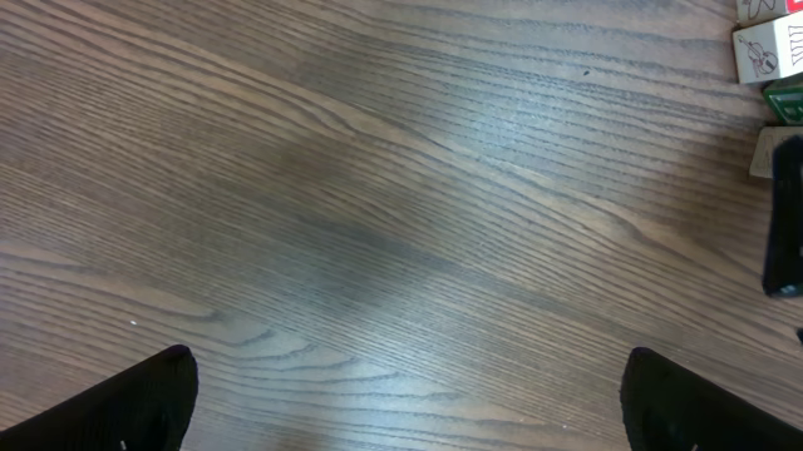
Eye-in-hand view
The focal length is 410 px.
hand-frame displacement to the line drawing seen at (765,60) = right 0.198 m, up 0.057 m, forward 0.167 m
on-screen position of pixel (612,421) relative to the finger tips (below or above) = below
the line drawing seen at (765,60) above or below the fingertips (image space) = above
